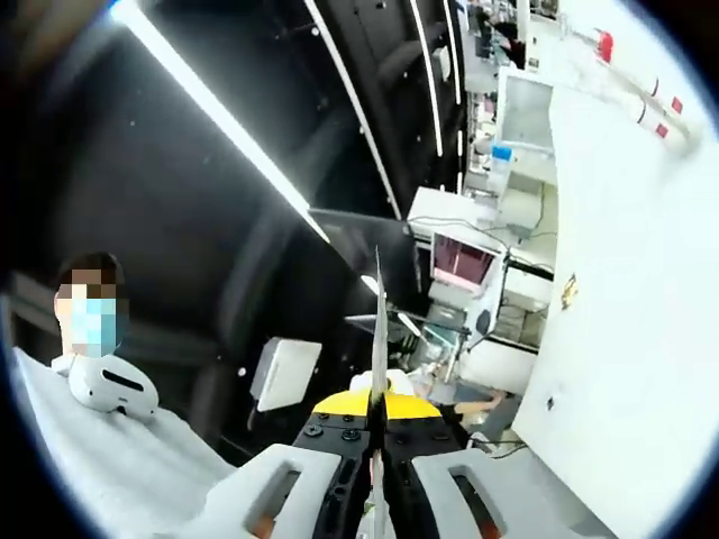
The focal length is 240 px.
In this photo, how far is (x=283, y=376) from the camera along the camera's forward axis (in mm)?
2403

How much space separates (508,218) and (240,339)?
3.88 m

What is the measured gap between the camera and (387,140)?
3.24 meters

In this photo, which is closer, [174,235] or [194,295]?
[174,235]

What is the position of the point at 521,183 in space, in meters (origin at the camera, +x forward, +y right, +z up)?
(2.816, 2.178, 1.450)

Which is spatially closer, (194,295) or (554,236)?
(194,295)

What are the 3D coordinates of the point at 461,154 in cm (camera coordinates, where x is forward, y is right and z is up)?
(544.8, 232.8, 342.4)

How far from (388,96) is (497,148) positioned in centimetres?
188.4

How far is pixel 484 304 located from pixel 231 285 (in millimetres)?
2112

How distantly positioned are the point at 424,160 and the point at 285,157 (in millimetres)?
3411

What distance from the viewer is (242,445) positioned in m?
2.31

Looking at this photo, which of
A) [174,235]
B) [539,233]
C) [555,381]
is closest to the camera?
[555,381]

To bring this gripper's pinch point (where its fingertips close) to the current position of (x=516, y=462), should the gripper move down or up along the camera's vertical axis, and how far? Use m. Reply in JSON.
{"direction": "down", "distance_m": 0.246}

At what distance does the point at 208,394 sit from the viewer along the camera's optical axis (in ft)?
6.07

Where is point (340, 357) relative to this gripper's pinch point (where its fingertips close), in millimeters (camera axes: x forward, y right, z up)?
(3826, -595, -1269)

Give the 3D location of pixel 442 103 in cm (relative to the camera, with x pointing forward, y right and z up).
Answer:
(428.5, 158.5, 418.5)

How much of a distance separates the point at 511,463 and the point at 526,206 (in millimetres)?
3554

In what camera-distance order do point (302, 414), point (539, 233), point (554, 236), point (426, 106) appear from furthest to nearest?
1. point (426, 106)
2. point (302, 414)
3. point (539, 233)
4. point (554, 236)

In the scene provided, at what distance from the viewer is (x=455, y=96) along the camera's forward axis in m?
4.62

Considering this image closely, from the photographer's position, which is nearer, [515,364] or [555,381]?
[555,381]

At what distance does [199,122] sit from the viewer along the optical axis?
118.0 centimetres

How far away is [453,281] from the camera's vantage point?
962mm

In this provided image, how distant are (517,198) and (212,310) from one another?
4039 millimetres

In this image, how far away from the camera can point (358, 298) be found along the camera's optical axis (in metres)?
3.94

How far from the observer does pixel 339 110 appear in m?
2.33

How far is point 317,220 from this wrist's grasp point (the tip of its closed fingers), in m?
0.73

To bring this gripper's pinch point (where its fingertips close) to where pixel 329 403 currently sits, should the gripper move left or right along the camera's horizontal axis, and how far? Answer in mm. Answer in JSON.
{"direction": "left", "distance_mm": 29}
